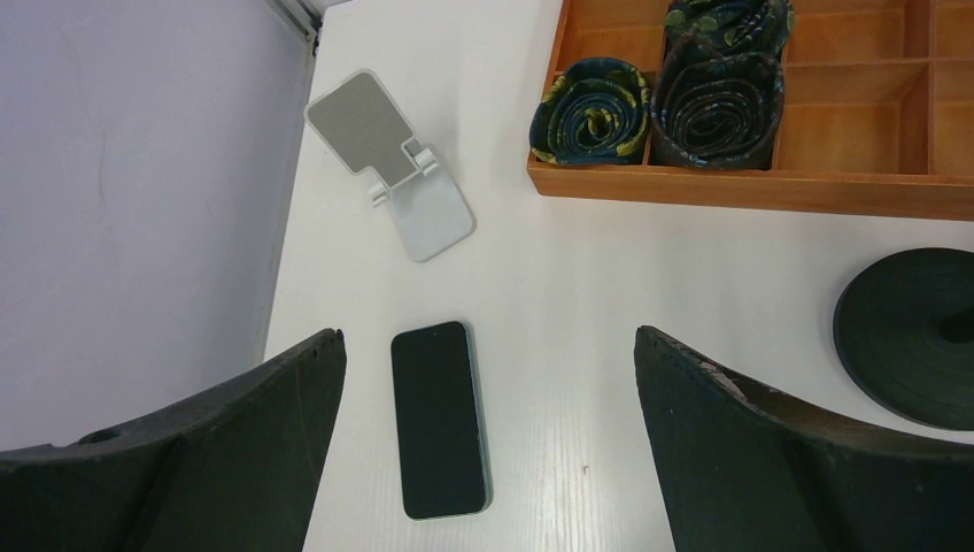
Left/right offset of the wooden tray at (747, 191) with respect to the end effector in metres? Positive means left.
-0.180
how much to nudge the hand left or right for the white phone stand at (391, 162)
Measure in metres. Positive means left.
+0.084
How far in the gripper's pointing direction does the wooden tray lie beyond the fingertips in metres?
0.185
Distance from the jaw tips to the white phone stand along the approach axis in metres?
0.261
